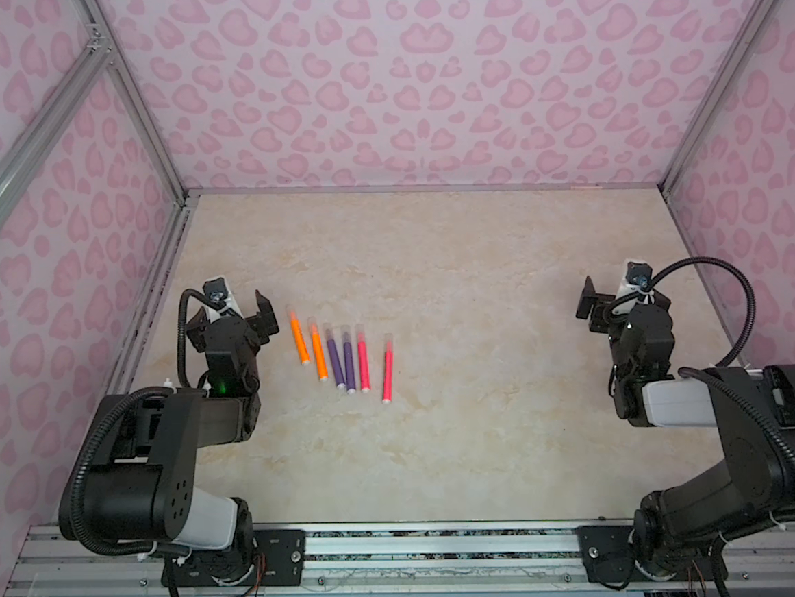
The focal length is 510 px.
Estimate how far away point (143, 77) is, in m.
1.030
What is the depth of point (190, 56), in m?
0.998
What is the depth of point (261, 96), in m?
1.070
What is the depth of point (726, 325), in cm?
104.9
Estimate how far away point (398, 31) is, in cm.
97.7
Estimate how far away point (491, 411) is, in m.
0.892
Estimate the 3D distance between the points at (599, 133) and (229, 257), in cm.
86.9
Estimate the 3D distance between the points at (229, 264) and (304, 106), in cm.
37.5
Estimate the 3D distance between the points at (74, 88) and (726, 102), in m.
1.226
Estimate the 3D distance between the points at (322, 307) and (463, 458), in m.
0.389
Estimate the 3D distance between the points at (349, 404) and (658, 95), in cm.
88.3
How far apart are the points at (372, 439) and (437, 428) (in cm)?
11.0
